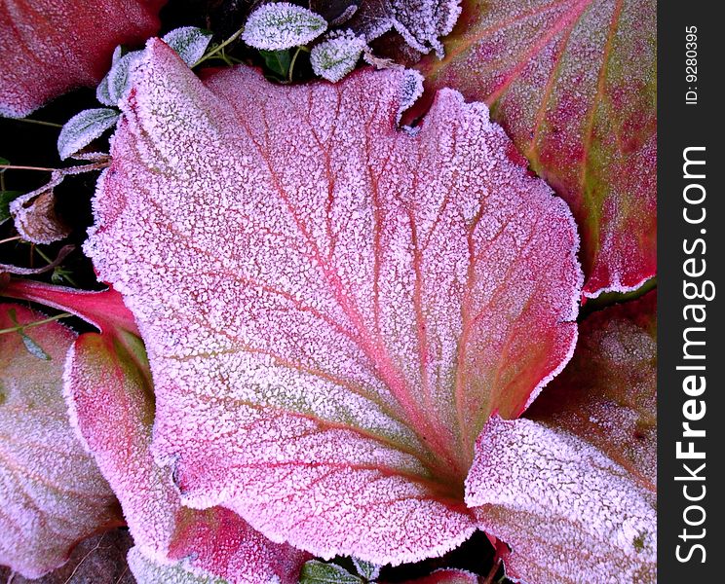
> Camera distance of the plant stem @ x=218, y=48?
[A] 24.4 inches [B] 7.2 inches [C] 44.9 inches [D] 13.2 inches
D
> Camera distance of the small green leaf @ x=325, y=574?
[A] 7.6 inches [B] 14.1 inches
B
